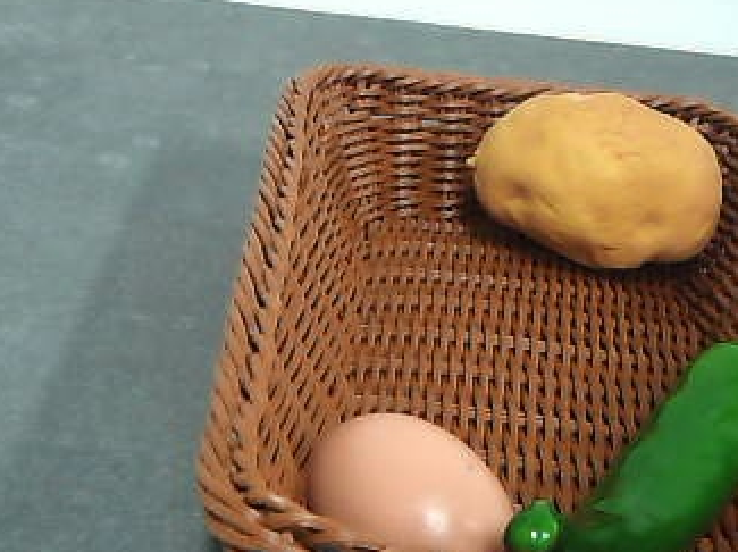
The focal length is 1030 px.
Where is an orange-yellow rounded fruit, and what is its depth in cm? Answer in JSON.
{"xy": [596, 180], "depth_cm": 37.1}
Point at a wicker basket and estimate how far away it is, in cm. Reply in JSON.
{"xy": [300, 221], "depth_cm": 32.7}
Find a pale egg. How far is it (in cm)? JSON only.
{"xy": [412, 489], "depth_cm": 24.0}
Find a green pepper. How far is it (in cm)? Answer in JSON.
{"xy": [680, 450], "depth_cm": 27.7}
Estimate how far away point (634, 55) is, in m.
0.692
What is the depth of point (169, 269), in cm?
40.1
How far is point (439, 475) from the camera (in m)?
0.243
